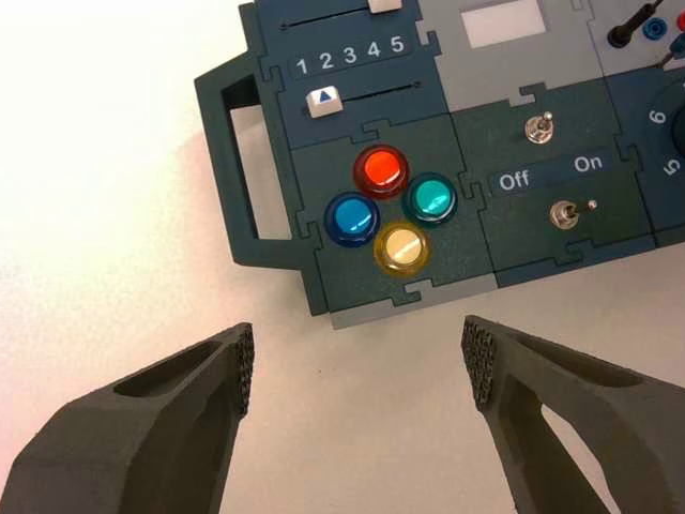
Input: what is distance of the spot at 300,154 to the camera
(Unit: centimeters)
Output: 27.9 centimeters
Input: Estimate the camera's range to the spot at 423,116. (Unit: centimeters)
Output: 28.3 centimeters
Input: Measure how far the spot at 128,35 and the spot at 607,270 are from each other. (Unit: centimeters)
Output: 42.4 centimeters
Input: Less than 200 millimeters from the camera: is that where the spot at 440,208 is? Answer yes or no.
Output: no
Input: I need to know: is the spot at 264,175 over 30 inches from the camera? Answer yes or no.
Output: no
